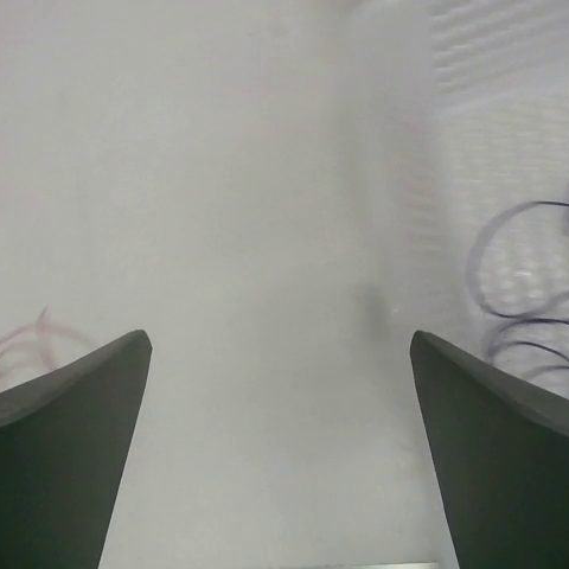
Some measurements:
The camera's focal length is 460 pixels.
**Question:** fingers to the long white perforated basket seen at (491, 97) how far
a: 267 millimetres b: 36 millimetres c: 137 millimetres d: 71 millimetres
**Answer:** a

